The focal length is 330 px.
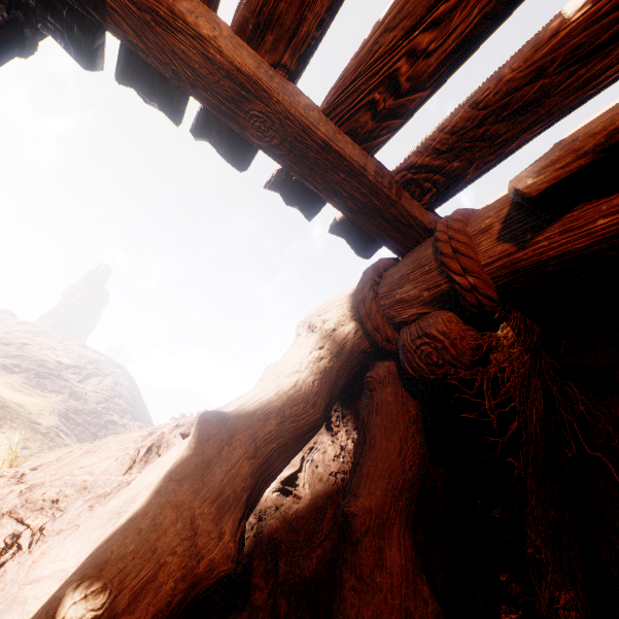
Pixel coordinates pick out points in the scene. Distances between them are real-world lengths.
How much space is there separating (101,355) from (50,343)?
1186cm

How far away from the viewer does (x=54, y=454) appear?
13.1ft

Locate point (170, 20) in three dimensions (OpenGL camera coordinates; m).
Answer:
(-0.52, 1.09, -1.24)

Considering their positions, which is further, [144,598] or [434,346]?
[434,346]

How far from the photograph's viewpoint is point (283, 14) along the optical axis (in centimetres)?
125

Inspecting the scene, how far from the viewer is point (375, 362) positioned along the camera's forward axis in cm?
196

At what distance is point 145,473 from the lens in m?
1.98

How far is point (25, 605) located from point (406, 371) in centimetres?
182

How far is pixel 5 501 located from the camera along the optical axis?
2.98m

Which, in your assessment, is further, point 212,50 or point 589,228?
point 212,50

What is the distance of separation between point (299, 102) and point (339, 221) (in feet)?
2.25

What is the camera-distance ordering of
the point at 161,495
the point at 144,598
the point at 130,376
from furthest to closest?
the point at 130,376 > the point at 161,495 > the point at 144,598

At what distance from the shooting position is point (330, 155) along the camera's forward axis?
1.51 metres

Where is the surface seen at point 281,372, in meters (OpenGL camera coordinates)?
(-0.14, -0.31, -1.65)

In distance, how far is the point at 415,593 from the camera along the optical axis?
131 cm

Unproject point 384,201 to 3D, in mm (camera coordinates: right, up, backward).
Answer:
(377, 537, -1634)

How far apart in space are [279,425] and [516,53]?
1715mm

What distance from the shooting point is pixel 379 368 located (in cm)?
185

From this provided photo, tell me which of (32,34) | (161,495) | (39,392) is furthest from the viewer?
(39,392)

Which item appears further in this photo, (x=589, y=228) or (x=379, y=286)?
(x=379, y=286)

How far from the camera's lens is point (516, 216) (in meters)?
1.22

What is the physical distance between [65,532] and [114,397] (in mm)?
70848

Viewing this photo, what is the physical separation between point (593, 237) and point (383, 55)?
100cm
